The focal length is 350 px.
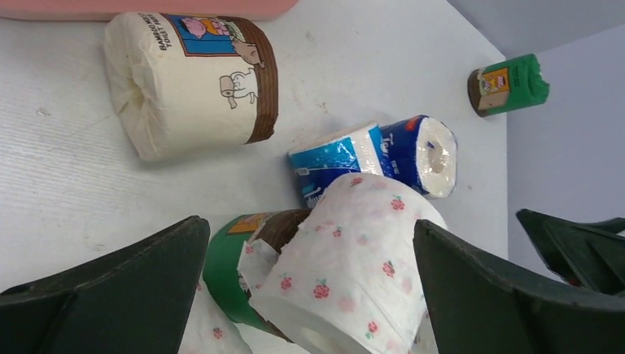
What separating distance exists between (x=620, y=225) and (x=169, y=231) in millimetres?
481

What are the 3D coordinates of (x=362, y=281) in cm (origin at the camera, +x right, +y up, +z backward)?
(3.0, -6.3, -20.8)

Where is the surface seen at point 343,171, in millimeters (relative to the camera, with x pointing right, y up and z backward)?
(33, 6, -370)

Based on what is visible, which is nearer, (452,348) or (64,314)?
(64,314)

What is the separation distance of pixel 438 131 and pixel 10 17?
1.441 feet

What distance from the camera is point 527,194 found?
0.82 metres

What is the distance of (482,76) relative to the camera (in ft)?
2.39

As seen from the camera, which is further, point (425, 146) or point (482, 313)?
point (425, 146)

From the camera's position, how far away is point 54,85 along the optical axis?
298mm

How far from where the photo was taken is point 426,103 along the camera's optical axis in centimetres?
64.5

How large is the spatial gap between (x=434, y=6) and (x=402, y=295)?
663 mm

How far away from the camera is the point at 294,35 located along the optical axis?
467 mm

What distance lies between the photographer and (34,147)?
286 millimetres

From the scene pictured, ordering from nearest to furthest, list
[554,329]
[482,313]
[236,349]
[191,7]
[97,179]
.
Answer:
[554,329] → [482,313] → [236,349] → [97,179] → [191,7]

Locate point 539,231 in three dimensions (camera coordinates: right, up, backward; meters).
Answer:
(0.267, -0.064, -0.403)

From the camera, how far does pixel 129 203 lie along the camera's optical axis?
324 mm

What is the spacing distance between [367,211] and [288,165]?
0.708 ft

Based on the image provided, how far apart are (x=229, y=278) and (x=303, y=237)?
10.6 centimetres

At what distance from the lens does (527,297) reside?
0.07 meters

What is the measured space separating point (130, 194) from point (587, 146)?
886mm

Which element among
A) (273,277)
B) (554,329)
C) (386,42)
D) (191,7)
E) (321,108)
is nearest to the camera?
(554,329)

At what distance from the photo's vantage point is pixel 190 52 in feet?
0.87

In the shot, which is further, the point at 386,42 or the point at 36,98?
the point at 386,42
